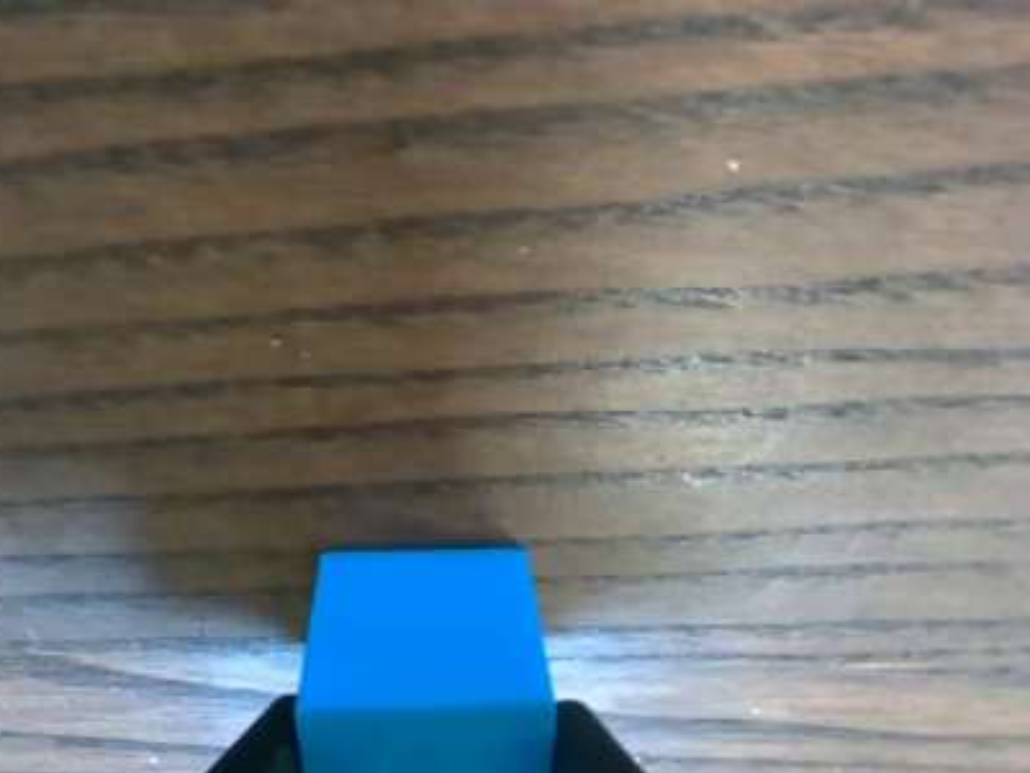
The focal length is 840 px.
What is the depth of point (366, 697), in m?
0.083
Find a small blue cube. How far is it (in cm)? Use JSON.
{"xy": [425, 697], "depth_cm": 8.4}
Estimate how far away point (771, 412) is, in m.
0.101
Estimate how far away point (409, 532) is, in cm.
10.7
